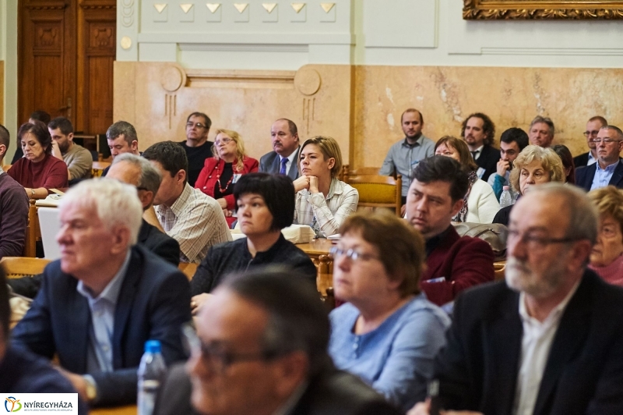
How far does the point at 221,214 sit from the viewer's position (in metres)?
4.66

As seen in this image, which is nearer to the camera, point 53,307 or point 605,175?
point 53,307

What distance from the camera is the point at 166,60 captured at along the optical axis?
10039 millimetres

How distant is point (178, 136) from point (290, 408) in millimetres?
8720

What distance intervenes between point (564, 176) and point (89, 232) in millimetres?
3466

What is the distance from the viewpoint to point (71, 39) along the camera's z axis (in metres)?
12.5

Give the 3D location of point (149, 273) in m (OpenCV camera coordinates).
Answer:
(-0.47, 0.19, 2.62)

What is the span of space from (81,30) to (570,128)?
689 centimetres

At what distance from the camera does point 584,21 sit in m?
8.96

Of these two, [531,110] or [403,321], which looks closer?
[403,321]

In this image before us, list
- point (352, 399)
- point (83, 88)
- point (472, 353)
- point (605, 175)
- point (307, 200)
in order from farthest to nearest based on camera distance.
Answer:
point (83, 88)
point (605, 175)
point (307, 200)
point (472, 353)
point (352, 399)

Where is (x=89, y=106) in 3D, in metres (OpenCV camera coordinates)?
(-3.07, -1.39, 12.47)

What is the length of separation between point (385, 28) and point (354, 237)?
725 centimetres

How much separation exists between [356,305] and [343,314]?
140 millimetres

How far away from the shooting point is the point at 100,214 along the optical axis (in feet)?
8.54

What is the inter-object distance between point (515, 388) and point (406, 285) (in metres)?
0.42

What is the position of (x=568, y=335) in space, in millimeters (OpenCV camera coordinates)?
(615, 305, 2166)

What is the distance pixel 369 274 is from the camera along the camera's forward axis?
2.44 meters

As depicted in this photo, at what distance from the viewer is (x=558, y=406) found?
215cm

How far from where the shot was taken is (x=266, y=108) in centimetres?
984

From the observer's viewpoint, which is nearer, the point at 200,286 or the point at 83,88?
the point at 200,286

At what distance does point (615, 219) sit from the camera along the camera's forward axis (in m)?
3.27

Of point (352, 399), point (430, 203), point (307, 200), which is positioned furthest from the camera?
point (307, 200)
